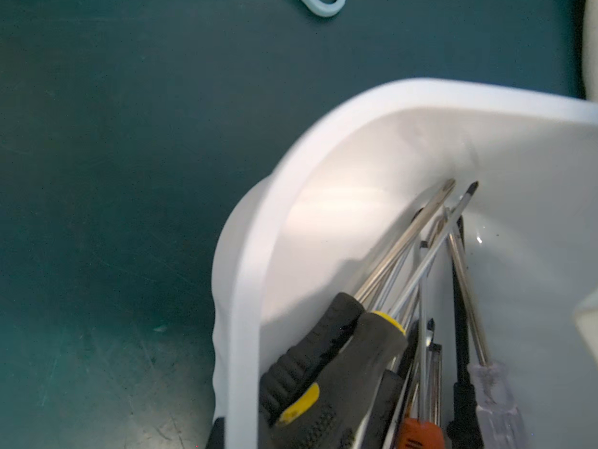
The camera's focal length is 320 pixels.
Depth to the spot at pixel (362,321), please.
It's about 13.9cm away.
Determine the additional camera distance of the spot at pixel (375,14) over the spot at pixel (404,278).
2.7cm.
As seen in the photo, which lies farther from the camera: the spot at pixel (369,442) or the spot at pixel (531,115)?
The more distant is the spot at pixel (369,442).
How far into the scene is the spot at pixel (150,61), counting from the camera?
Looks like 14.7cm.
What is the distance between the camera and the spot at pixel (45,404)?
About 12.4cm.
